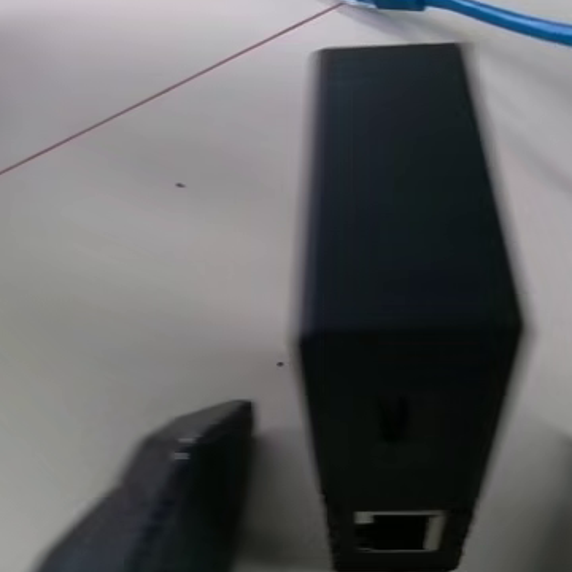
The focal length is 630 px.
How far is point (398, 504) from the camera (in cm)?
7.6
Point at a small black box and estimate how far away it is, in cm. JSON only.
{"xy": [401, 332], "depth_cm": 5.7}
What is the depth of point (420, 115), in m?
0.072
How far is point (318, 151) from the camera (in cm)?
6.8
